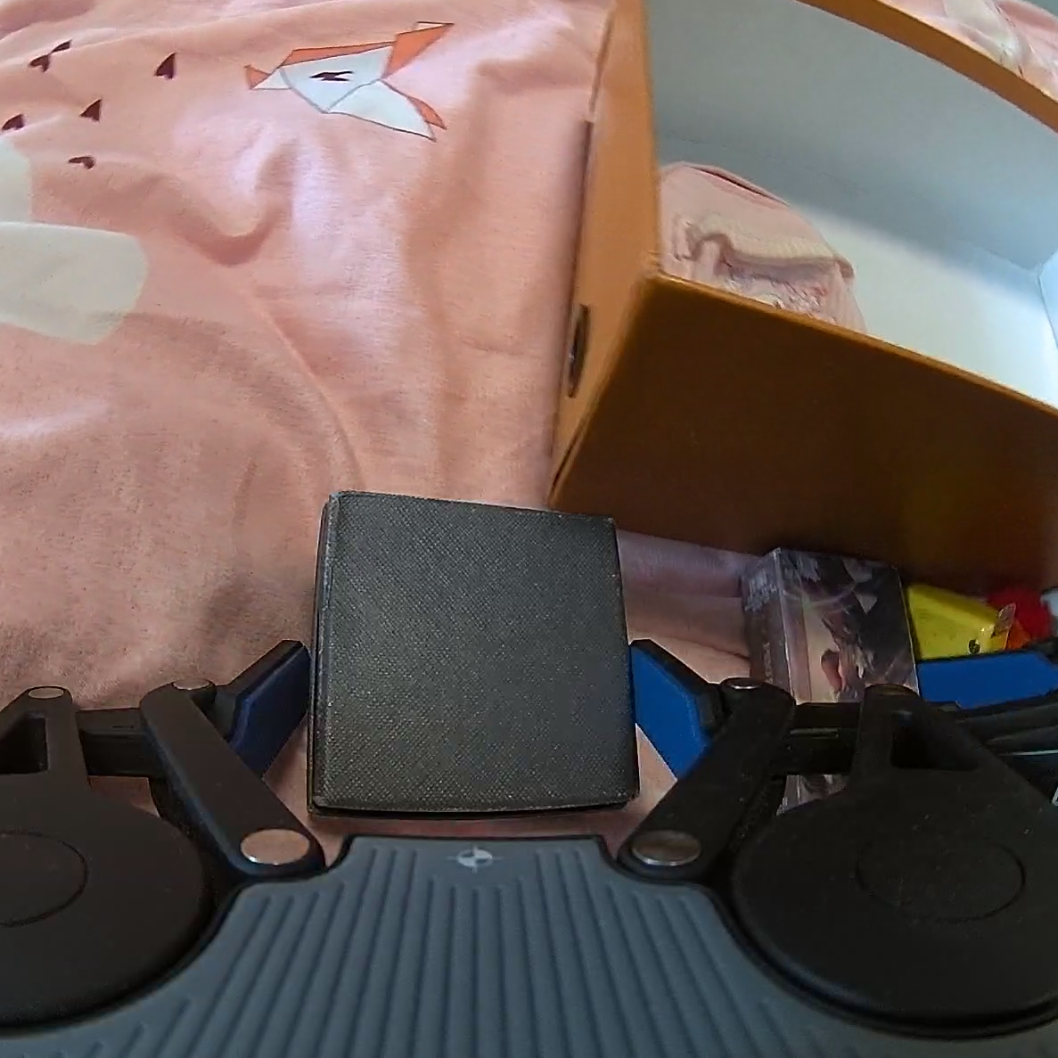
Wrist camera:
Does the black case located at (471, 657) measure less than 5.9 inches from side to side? Yes.
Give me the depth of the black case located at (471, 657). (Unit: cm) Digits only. 13.4
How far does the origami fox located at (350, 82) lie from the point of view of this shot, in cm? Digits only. 25.9
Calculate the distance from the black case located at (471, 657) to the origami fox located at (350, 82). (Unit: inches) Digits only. 10.3
